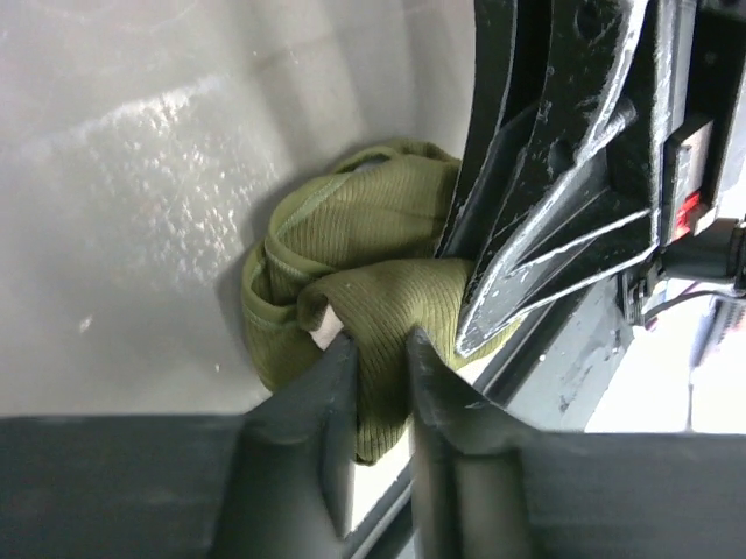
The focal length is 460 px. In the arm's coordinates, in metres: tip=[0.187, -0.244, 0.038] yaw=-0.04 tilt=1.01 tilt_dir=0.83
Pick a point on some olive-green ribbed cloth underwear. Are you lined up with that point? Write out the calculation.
Olive-green ribbed cloth underwear: at (347, 245)
Spot straight below the gripper: (327, 323)
Offset right in the image ≈ -0.001 m
Offset up in the image ≈ 0.030 m
Image right, in the arm's axes = (cos(yaw), sin(yaw)) = (cos(-0.04), sin(-0.04)) = (0.999, -0.040)
Image up, in the arm's axes = (-sin(yaw), cos(yaw)) = (0.040, 0.999)
Move = offset right × image right + offset up × image up = -0.001 × (0.999, -0.040) + 0.030 × (0.040, 0.999) = (0.000, 0.030) m
Goal = tip + move = (0.187, -0.244) + (0.000, 0.030) = (0.187, -0.214) m
Length of the move = √(0.000² + 0.030²) = 0.030 m
Lined up (within 0.02 m)? 0.030 ≥ 0.02, so no
